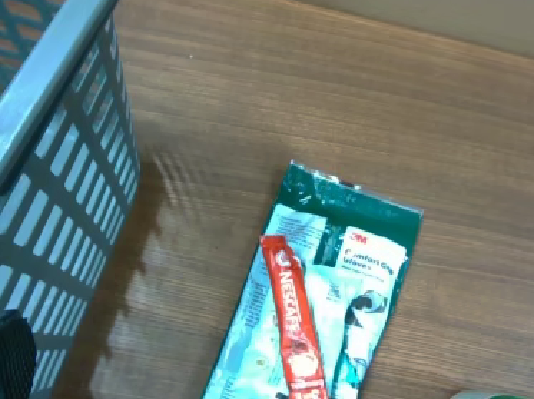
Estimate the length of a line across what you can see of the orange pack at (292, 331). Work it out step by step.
Actual span ≈ 2.7 cm
Opposite edges: (280, 334), (314, 328)
Span in the image = √((314 − 280)² + (334 − 328)²) = 35 px
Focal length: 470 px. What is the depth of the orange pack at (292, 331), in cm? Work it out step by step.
Distance from the camera = focal length × actual span / span in the image = 470 × 2.7 / 35 = 36.3 cm
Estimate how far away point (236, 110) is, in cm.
48.5
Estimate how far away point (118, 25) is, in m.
0.51
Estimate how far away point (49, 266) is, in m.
0.26
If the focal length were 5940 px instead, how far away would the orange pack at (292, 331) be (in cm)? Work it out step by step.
Distance from the camera = focal length × actual span / span in the image = 5940 × 2.7 / 35 = 458.2 cm
